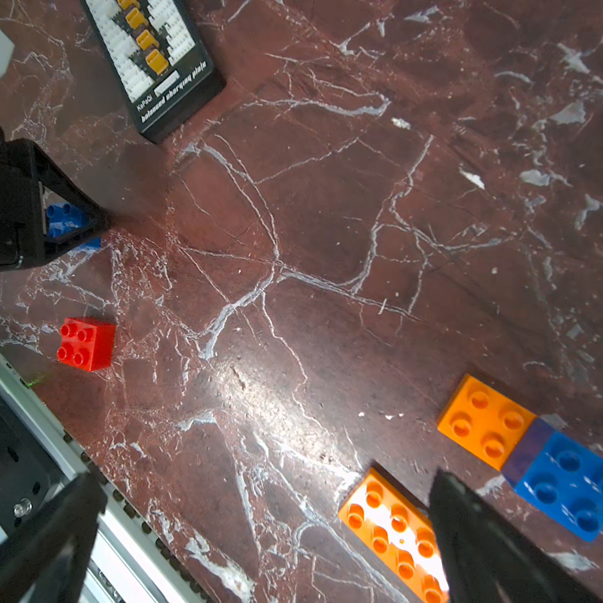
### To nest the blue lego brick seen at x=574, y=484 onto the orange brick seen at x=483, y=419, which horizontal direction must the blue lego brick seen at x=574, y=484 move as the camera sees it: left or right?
left

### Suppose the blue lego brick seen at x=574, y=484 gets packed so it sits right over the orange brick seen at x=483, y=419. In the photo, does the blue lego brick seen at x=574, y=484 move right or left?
left

